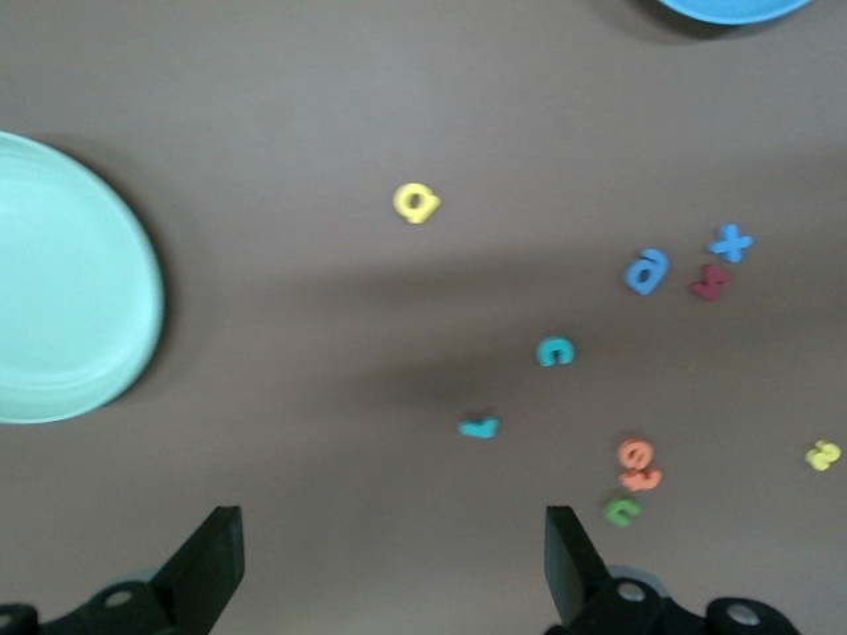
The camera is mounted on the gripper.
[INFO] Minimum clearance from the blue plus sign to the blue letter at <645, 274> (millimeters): 36
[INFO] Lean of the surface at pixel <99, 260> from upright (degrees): 86
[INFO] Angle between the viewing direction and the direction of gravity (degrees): 15
